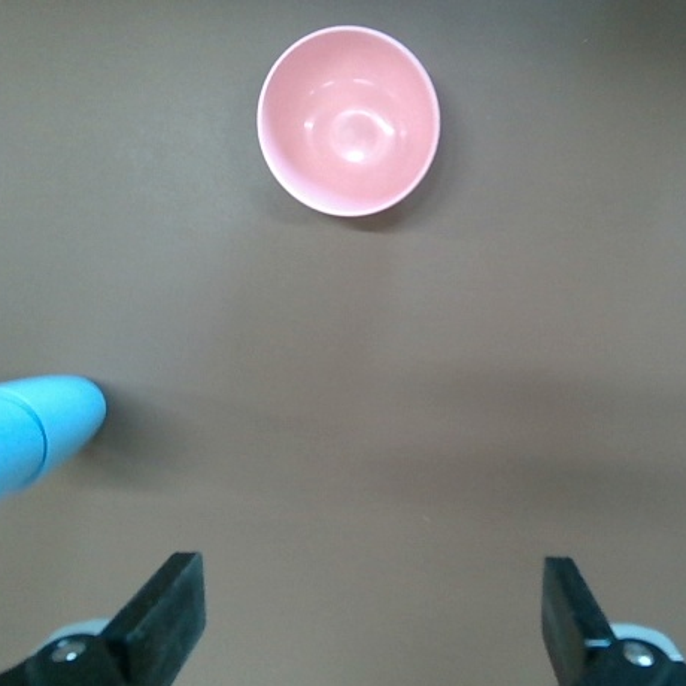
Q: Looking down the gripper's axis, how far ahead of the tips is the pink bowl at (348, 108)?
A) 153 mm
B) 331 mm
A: B
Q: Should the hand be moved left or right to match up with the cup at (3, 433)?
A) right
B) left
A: B
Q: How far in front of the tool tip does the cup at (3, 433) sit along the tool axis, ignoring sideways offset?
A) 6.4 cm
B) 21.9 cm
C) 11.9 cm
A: B
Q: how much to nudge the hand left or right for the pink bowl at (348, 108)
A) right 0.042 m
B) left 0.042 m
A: B
